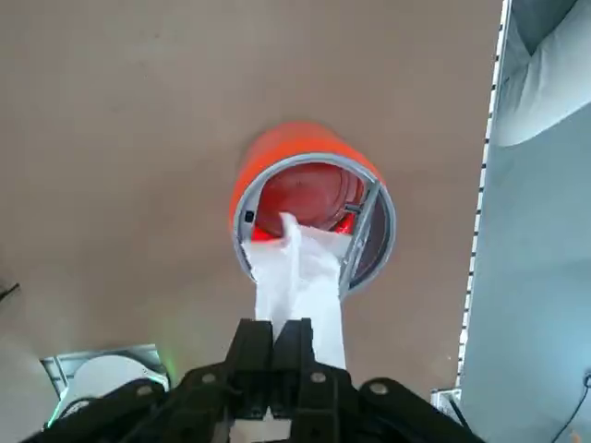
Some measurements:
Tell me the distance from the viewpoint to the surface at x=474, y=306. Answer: 1.549 metres.
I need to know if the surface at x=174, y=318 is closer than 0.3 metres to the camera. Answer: No.
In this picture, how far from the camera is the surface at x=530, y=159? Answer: 1.334 metres.
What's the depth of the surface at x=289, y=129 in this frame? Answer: 0.454 metres.
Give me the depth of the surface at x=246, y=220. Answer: 0.356 metres.
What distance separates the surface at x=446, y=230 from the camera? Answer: 0.601 metres.
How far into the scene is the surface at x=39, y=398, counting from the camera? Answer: 0.654 metres.
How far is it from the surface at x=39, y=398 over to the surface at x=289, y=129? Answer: 0.673 metres.
